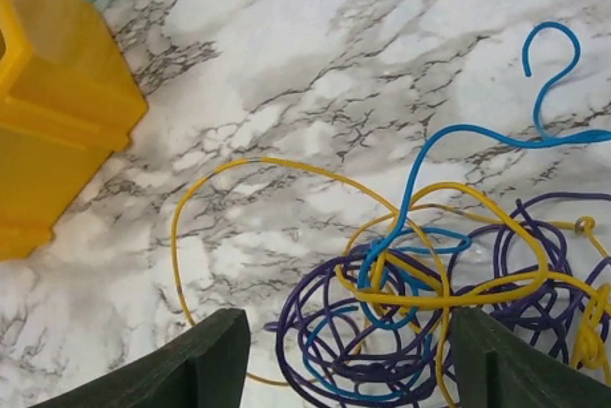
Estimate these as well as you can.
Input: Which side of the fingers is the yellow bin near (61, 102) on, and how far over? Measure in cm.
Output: Roughly 16 cm to the left for the yellow bin near (61, 102).
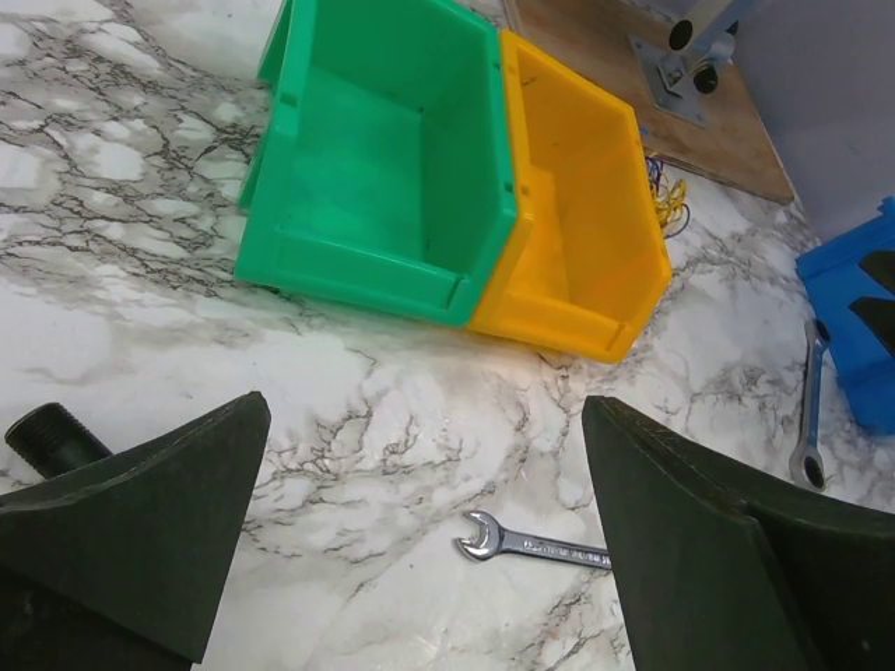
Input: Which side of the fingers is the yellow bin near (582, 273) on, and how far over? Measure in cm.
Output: Roughly 10 cm to the right for the yellow bin near (582, 273).
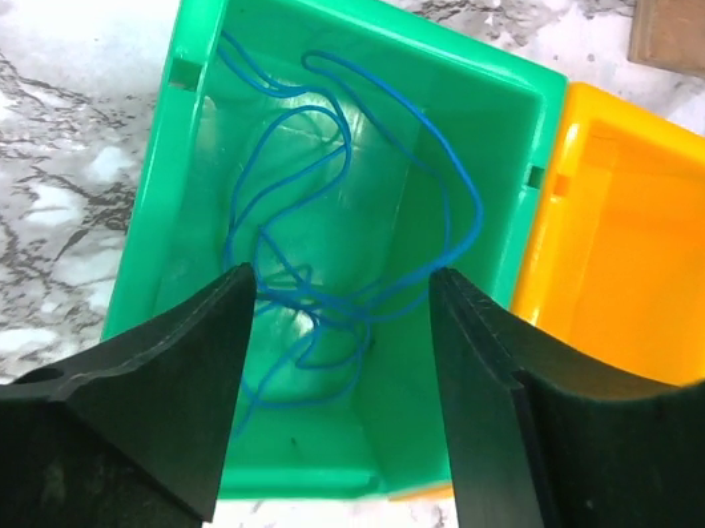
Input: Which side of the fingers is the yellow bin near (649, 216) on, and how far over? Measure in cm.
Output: Roughly 15 cm to the right for the yellow bin near (649, 216).
